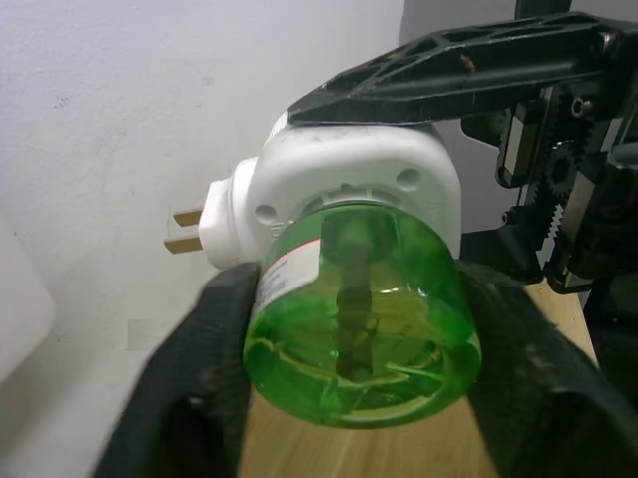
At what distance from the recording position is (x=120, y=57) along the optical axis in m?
0.266

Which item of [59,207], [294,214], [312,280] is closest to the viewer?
[312,280]

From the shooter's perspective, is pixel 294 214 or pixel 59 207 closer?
pixel 294 214

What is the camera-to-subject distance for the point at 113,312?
298 millimetres

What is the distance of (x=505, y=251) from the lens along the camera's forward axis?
126 millimetres

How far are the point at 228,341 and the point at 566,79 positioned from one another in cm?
9.2

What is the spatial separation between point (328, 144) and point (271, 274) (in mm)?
31

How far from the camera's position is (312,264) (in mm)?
73

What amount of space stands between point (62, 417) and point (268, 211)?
274 millimetres

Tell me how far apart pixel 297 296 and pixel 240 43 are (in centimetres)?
39.2

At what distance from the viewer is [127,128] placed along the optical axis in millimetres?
282

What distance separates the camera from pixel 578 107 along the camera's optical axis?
0.308 ft

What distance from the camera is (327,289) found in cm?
6.7

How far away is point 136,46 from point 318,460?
1.088 ft

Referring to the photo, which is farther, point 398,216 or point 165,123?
point 165,123

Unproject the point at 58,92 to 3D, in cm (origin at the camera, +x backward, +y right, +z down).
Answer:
(-23.1, -15.1, -8.4)

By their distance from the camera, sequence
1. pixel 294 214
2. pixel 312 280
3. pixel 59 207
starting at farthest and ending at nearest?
pixel 59 207 > pixel 294 214 > pixel 312 280

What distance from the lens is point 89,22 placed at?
242 millimetres

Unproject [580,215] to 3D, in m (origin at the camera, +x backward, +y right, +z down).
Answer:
(-0.099, 0.067, -0.005)

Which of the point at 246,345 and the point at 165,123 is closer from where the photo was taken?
the point at 246,345

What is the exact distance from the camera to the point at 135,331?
1.062 ft

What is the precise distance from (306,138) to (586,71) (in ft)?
0.214

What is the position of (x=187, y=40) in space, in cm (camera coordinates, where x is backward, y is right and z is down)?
(-32.4, -10.6, -16.1)
